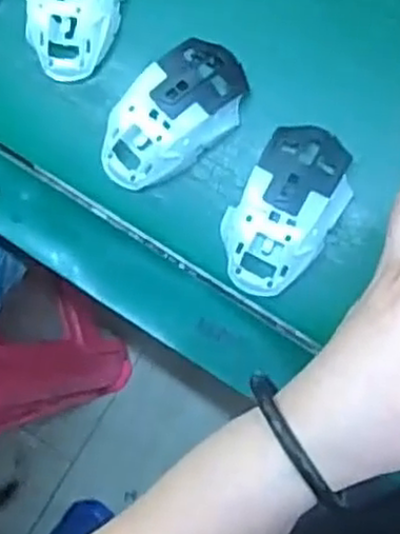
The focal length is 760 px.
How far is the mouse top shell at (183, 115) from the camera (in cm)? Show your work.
Opposite edges: (103, 170), (237, 59)
Real span ≈ 12.0 cm
Span in the image = √((237 - 103)² + (170 - 59)²) = 174 px
Distance from the camera = focal length · real span / span in the image = 760 · 12.0 / 174 = 52.4 cm
